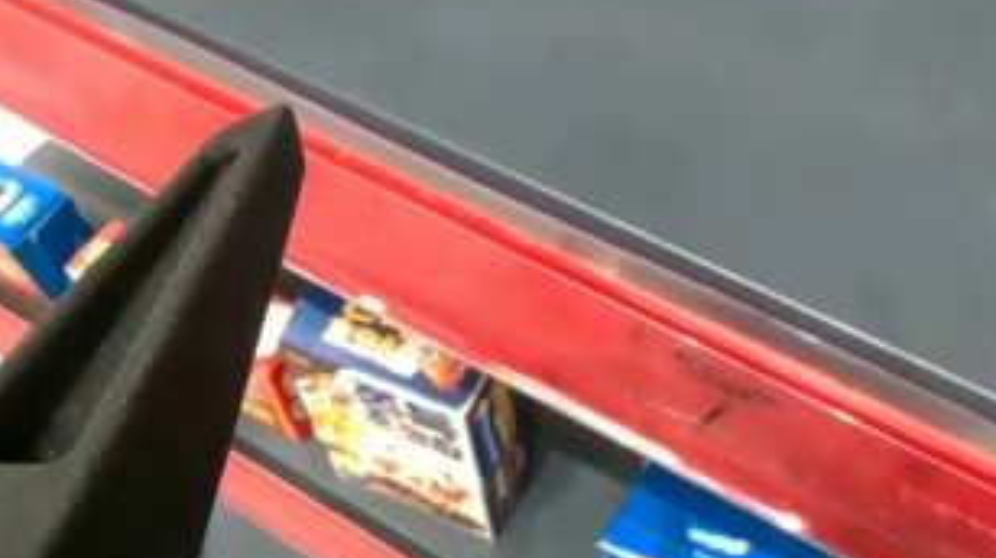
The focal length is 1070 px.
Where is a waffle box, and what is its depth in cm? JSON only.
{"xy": [410, 416], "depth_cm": 51.4}
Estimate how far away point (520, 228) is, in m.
0.269
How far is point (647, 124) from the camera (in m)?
0.278
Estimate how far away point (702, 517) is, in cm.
46.8
